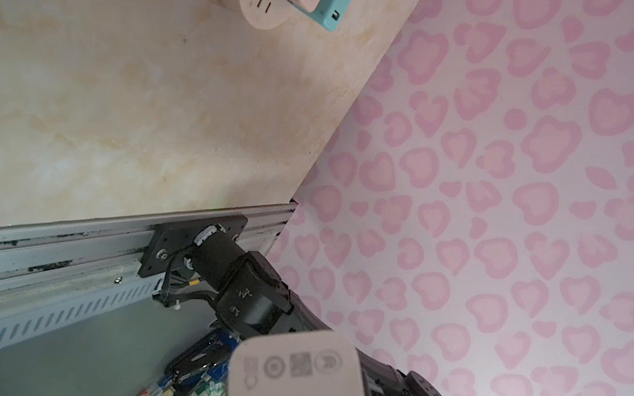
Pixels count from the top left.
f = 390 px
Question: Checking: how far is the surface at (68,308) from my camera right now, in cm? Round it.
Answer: 37 cm

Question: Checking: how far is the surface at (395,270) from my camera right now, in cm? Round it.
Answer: 77 cm

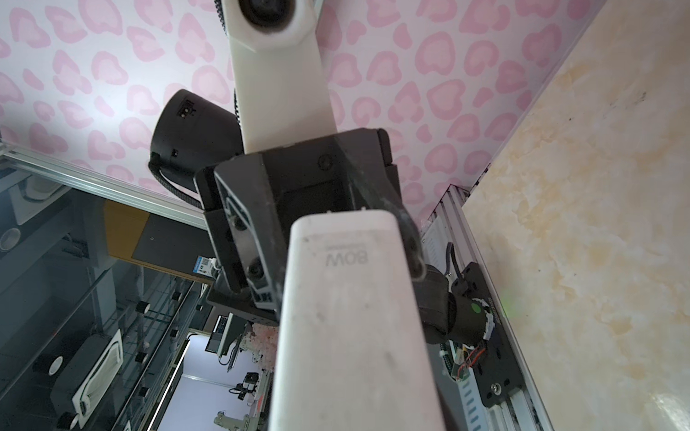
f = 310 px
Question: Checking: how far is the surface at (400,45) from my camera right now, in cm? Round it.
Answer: 55 cm

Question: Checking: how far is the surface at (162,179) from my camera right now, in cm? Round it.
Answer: 26 cm

